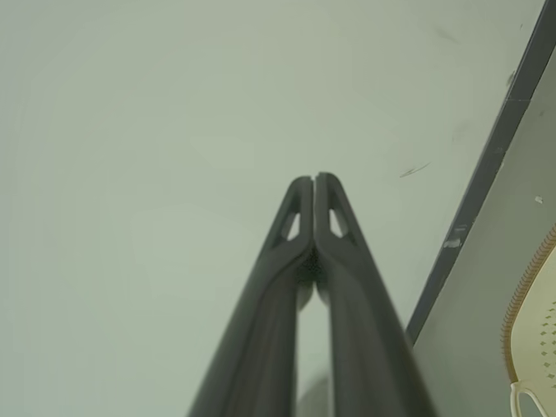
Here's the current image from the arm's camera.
Q1. Could you estimate how far pixel column 108, row 116 is from the camera? Measure in mm.
A1. ~563 mm.

Q2. What's the camera depth reading for pixel column 391, row 34? Measure in mm.
A2. ~533 mm.

Q3. How far does pixel column 535, row 320 sit from pixel column 501, row 27? Measure in mm.
A3. ~405 mm.

Q4. Along the viewing direction, how far away is pixel column 44, row 82? Measure in mm.
A4. ~514 mm.

Q5. For this image, is the camera closer to pixel column 451, row 359 or not, when compared with pixel column 535, row 196? Answer yes or no.
A5. No.

Q6. depth of pixel column 501, row 27
Measure in mm.
A6. ~545 mm.

Q7. How far does pixel column 535, row 320 lie from the point of view of this shot? Measure in mm.
A7. ~499 mm.

